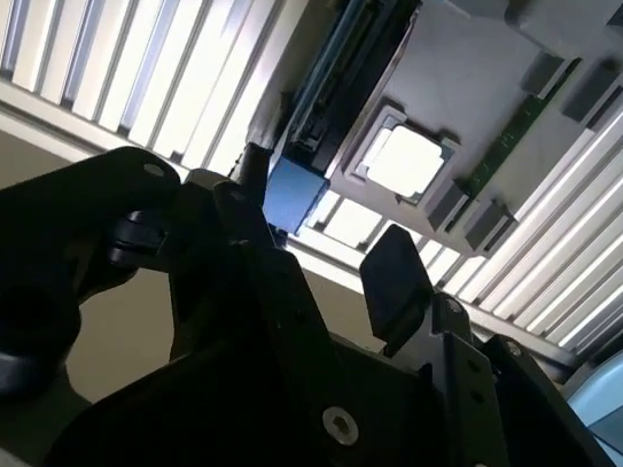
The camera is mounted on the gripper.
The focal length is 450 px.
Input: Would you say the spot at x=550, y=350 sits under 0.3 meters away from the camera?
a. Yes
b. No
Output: b.
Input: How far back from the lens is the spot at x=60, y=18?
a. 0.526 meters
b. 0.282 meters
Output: b.
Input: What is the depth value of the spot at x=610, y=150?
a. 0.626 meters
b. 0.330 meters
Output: b.
